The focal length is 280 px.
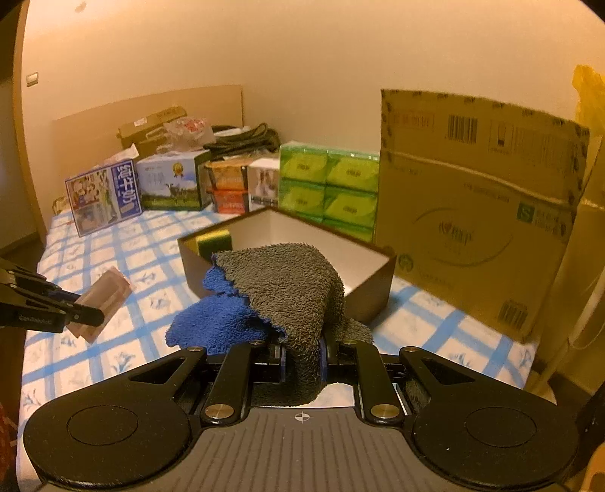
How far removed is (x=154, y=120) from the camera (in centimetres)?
130.8

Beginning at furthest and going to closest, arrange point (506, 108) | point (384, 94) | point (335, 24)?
point (335, 24)
point (384, 94)
point (506, 108)

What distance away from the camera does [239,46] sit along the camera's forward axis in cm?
153.3

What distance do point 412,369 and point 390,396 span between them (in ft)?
0.057

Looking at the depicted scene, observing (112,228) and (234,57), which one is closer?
(112,228)

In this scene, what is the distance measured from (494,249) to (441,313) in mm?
163

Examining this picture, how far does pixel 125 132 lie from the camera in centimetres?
124.4

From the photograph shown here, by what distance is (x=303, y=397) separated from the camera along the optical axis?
4.32 inches

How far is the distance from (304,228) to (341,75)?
937mm

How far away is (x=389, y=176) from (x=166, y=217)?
0.755 metres

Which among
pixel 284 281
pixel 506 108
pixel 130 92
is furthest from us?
pixel 130 92

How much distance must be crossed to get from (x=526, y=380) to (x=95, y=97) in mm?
2192

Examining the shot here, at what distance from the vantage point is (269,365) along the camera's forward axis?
0.089 metres

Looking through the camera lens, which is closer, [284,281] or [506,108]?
[284,281]

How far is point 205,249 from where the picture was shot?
53.4cm

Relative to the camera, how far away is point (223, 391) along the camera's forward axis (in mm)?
65

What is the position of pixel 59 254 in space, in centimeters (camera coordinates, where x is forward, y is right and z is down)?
(69.7, -82.0, -2.1)

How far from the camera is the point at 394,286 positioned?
57.4 centimetres

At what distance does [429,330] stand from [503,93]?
0.791m

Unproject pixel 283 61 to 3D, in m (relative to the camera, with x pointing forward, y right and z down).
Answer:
(1.321, -0.107, -1.132)

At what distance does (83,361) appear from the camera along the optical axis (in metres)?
0.375

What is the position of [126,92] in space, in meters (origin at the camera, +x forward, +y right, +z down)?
(1.277, -1.085, -1.037)
